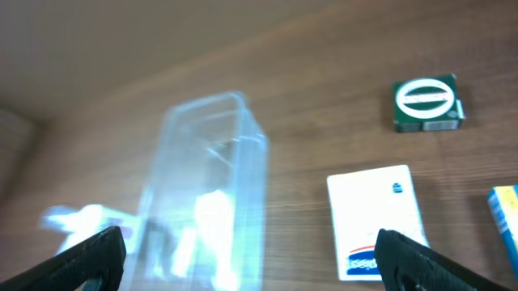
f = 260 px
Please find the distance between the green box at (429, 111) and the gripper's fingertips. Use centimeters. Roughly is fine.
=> Roughly 30 centimeters
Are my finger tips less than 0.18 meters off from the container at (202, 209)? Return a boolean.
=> False
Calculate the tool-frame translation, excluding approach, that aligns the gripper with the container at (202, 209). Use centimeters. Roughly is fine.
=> Left by 9 centimeters, then down by 19 centimeters
